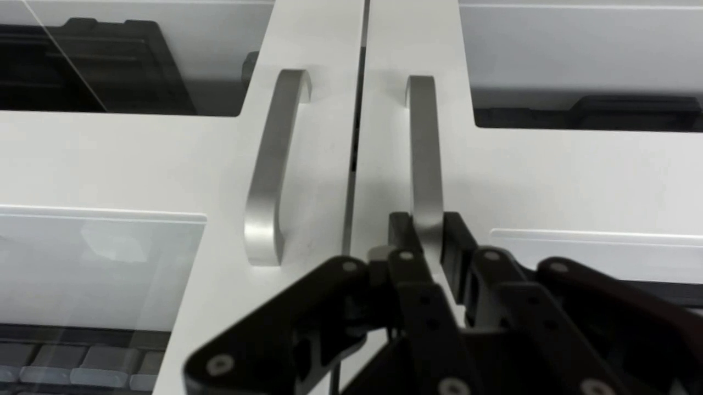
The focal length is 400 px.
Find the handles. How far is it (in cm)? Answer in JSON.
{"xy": [425, 142], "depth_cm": 18.2}
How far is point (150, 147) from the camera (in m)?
0.214
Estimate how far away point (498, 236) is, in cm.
18.5
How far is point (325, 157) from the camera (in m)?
0.208
